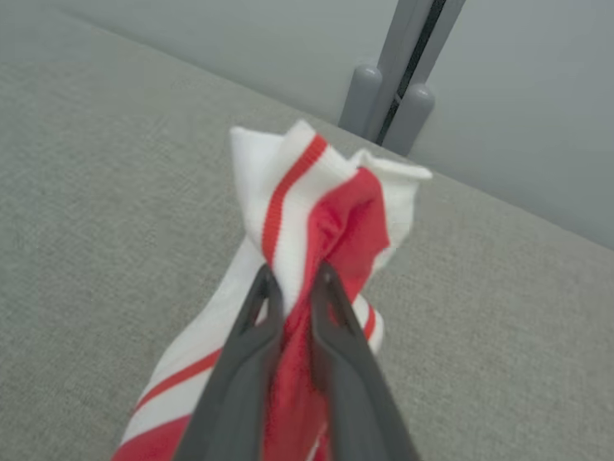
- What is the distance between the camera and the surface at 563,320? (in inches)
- Roughly 8.7 in.
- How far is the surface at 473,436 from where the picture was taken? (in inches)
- It's roughly 6.9 in from the lens.
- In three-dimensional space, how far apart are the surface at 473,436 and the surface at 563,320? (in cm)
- It's about 9.1 cm.
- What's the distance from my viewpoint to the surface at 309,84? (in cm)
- The surface at 309,84 sits about 56.2 cm away.
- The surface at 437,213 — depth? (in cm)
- 25.3 cm or so.
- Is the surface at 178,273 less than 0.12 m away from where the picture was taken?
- no
